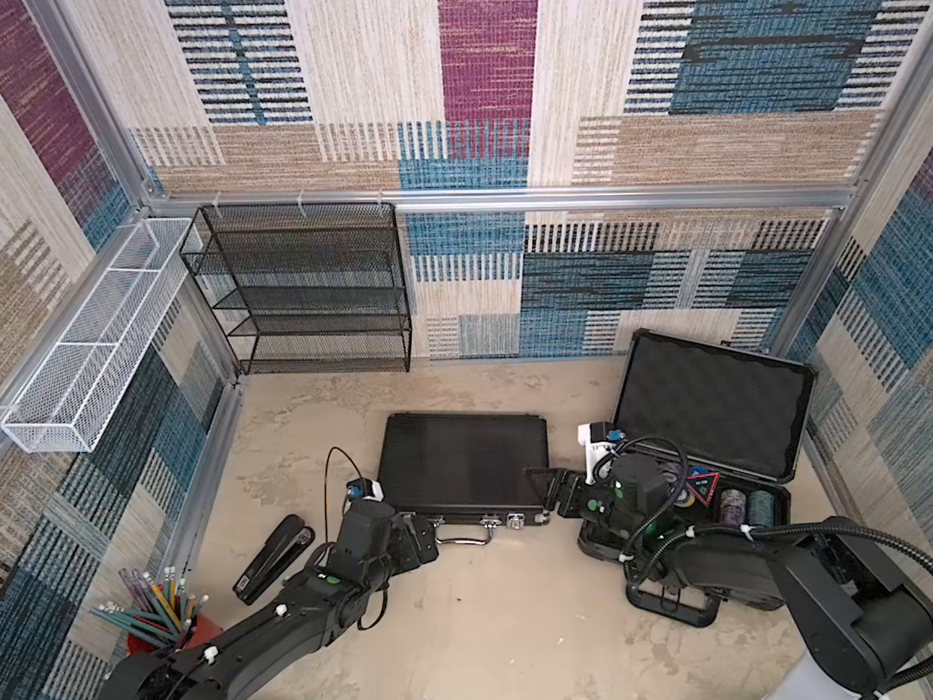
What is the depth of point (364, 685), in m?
0.817
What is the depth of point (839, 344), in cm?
104.2
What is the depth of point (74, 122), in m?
0.807
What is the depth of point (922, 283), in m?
0.843
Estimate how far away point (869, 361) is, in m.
0.968
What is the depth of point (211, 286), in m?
1.102
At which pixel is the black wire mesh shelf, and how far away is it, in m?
(295, 287), 1.118 m
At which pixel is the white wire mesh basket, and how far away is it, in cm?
(69, 400), 71.9 cm
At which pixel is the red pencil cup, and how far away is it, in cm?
(152, 601), 77.1 cm
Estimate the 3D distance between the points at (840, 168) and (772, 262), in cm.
19.4
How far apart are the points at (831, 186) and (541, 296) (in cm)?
52.8
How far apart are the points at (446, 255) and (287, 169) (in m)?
0.306
